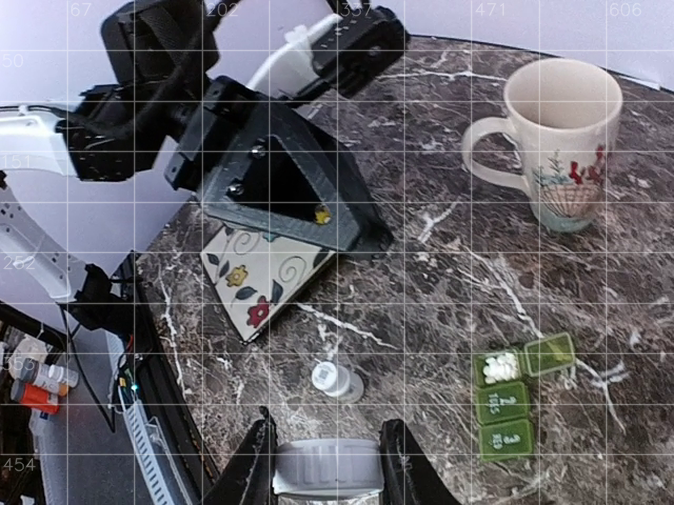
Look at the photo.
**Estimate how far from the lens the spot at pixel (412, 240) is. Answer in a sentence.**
Relative to the camera, the spot at pixel (412, 240) sits at a depth of 0.381 m.

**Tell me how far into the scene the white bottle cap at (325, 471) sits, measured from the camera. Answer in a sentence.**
The white bottle cap at (325, 471) sits 0.074 m from the camera.

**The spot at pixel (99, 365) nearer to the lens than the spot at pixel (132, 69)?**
no

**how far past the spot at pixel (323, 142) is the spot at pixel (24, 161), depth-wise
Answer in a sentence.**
Compared with the spot at pixel (323, 142), the spot at pixel (24, 161) is farther from the lens by 0.033 m.

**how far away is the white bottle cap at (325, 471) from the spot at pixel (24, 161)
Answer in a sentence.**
The direct distance between the spot at pixel (24, 161) and the white bottle cap at (325, 471) works out to 0.333 m.

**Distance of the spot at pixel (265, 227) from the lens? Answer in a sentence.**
Looking through the camera, the spot at pixel (265, 227) is about 0.163 m away.

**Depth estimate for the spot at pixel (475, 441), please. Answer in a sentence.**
The spot at pixel (475, 441) sits 0.249 m from the camera.

